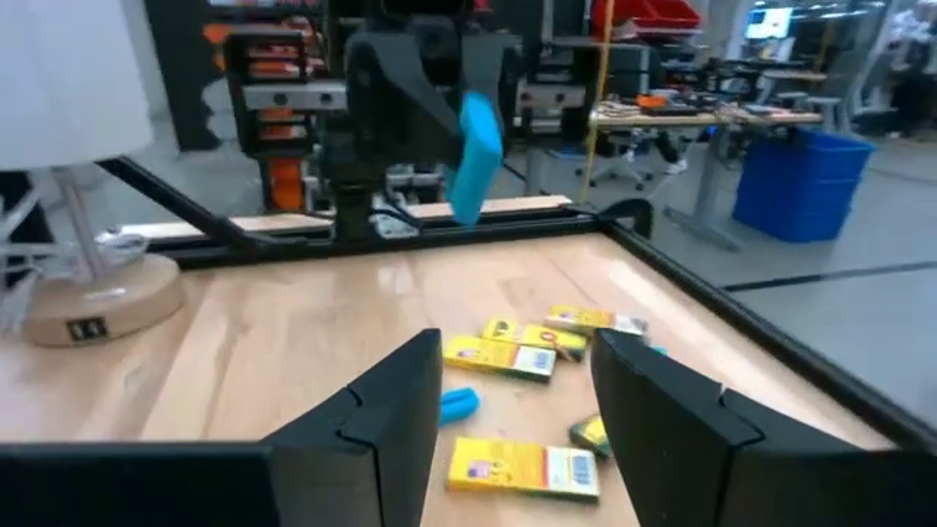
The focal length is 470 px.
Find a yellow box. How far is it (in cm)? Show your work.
Pixel: (495, 466)
Edges: (453, 462), (596, 475)
Apparent span = √((596 - 453)² + (475 - 462)²) = 144 px
Real span ≈ 9.3 cm
Distance = focal length × real span / apparent span = 470 × 9.3 / 144 = 30.4 cm
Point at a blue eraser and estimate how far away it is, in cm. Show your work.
Pixel: (470, 177)
Edges: (462, 223), (488, 99)
Apparent span = √((488 - 462)² + (223 - 99)²) = 127 px
Real span ≈ 4.8 cm
Distance = focal length × real span / apparent span = 470 × 4.8 / 127 = 17.8 cm
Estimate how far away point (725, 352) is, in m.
0.446
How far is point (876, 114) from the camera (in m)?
4.971
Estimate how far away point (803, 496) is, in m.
0.047
